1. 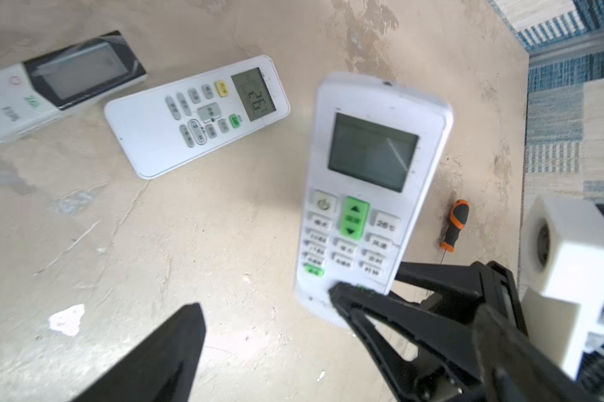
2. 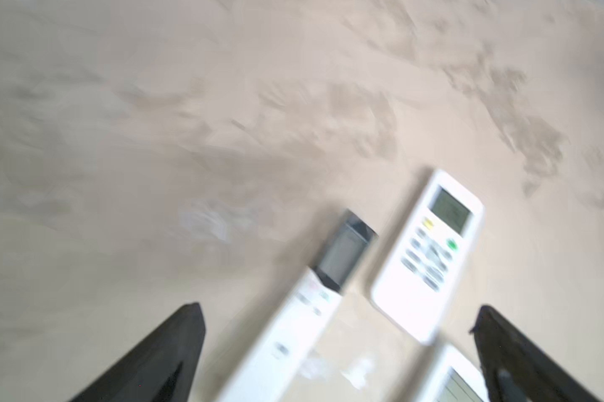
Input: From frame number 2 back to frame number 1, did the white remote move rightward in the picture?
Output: No
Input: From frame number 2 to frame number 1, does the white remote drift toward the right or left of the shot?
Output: Left
